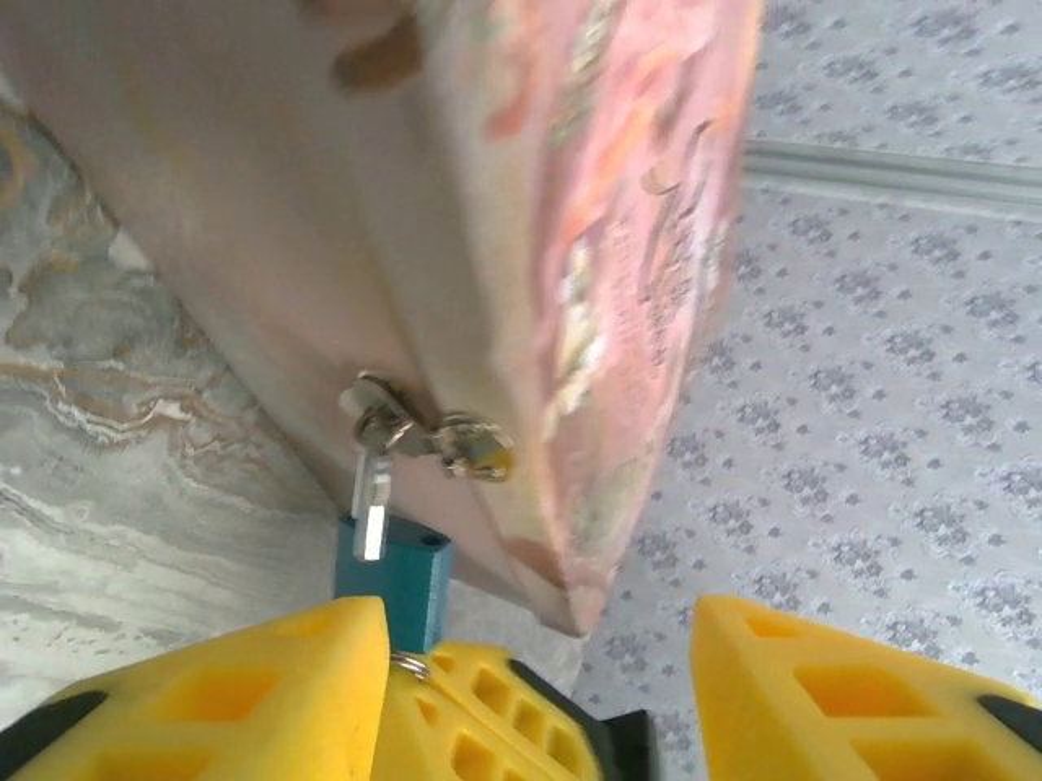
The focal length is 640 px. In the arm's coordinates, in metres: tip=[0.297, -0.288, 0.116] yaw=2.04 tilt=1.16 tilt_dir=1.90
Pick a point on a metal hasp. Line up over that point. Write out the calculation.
Metal hasp: pixel (472, 446)
Spot straight below the gripper: (84, 455)
Error right in the picture: about 0.023 m
Error up in the picture: about 0.010 m
Picture right, in the arm's axes = (cos(yaw), sin(yaw)) = (cos(2.04), sin(2.04)) = (-0.452, 0.892)
Picture up, in the arm's axes = (-sin(yaw), cos(yaw)) = (-0.892, -0.452)
Move = error right * picture right + error up * picture up = 0.023 * (-0.452, 0.892) + 0.010 * (-0.892, -0.452) = (-0.019, 0.016) m
New position = tip + move = (0.297, -0.288) + (-0.019, 0.016) = (0.278, -0.272) m
Distance to move = sqrt((-0.019)^2 + 0.016^2) = 0.025 m
Lined up before the move (within 0.02 m)? 0.025 >= 0.02, so no
